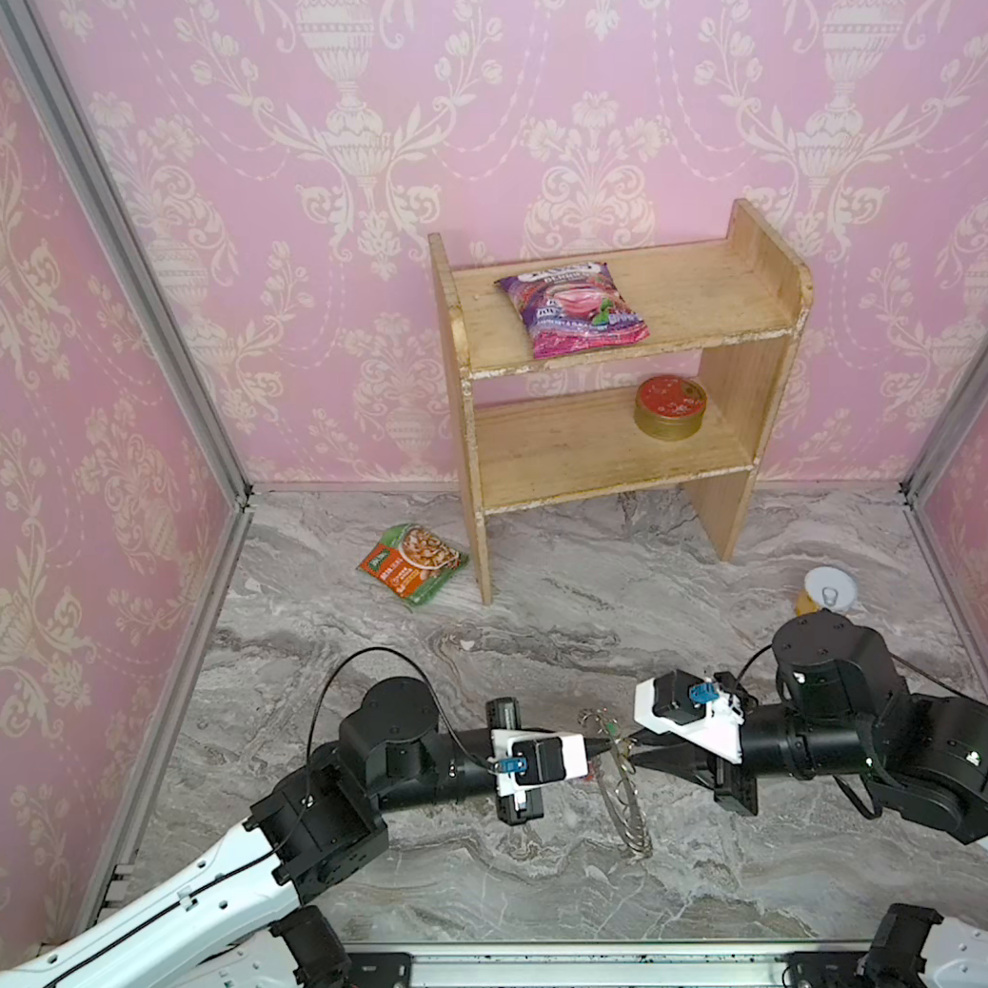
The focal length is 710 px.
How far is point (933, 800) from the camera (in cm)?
44.4
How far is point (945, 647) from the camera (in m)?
1.024
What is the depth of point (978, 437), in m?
1.117
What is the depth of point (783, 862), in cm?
83.4
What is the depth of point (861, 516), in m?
1.197
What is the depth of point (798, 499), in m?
1.227
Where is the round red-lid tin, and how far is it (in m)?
(666, 407), 0.986 m
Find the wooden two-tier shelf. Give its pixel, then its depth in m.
(548, 454), 0.985 m
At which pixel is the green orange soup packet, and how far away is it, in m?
(412, 563), 1.111 m
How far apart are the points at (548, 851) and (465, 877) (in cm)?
10.1
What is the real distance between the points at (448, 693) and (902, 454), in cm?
88.0
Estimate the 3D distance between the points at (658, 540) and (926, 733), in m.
0.708
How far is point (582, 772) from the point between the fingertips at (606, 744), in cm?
11.1
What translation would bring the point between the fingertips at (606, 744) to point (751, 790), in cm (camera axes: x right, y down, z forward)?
11.2, 2.2, -5.5
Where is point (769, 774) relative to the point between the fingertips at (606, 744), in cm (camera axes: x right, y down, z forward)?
11.8, 0.1, -8.1
